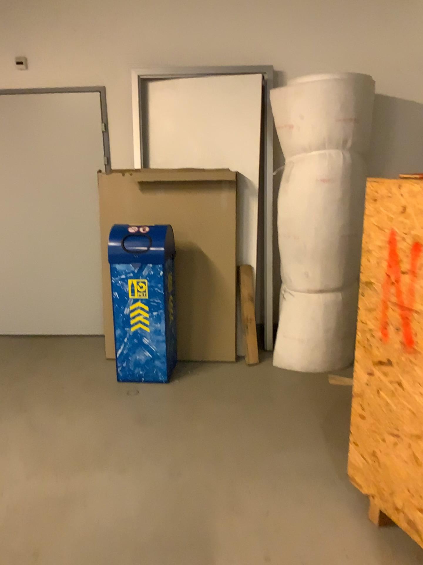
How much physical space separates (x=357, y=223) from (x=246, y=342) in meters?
1.17

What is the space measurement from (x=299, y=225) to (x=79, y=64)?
2095 millimetres

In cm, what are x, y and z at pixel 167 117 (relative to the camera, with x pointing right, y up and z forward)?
(-33, 121, 357)

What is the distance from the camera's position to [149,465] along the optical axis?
237 cm

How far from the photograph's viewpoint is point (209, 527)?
6.47 feet

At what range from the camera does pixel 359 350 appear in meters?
1.94

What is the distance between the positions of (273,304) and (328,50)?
1923 millimetres

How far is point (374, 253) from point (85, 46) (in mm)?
2895

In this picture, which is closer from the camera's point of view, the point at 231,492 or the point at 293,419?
the point at 231,492

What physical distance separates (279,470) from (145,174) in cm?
217

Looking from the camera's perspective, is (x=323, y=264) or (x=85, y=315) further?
(x=85, y=315)

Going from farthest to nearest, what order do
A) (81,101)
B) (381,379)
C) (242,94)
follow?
(81,101) → (242,94) → (381,379)

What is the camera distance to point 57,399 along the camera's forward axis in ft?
9.96

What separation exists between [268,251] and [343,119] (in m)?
1.05

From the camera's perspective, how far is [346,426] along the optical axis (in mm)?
2695

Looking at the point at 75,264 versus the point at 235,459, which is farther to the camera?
the point at 75,264

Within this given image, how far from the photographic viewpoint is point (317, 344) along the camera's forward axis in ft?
11.0

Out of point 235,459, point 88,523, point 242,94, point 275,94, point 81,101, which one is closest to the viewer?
point 88,523

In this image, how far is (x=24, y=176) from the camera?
3826mm

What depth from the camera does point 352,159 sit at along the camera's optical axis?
10.2 feet

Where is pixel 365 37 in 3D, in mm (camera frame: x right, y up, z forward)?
(1141, 1753, 3457)

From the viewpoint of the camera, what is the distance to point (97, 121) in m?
3.69

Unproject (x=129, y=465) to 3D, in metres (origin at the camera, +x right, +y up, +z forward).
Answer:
(-0.41, -0.95, 2.37)
